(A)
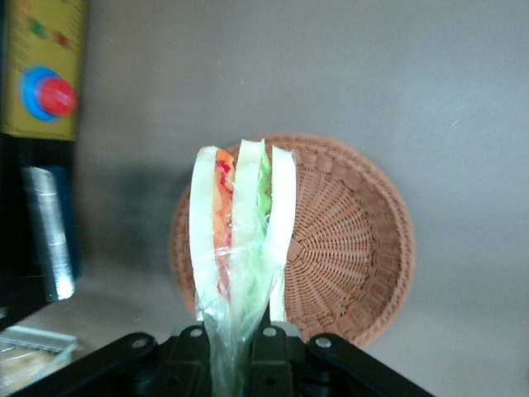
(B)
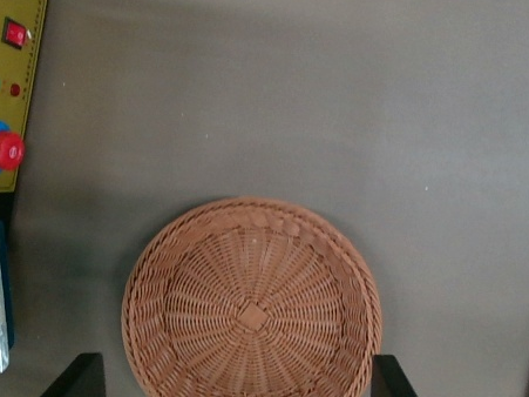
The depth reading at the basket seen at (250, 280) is 540 mm.
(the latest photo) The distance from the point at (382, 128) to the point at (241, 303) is 265 mm.
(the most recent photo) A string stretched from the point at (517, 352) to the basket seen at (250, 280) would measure 340 mm.
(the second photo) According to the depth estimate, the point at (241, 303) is 542 mm from the camera.
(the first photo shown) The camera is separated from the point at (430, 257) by 418 mm.
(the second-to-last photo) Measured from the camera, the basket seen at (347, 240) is 407 mm away.
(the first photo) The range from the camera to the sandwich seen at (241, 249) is 132 mm.
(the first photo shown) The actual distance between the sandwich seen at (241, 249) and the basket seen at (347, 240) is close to 298 mm.
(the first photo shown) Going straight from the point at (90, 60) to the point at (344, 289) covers 454 mm.
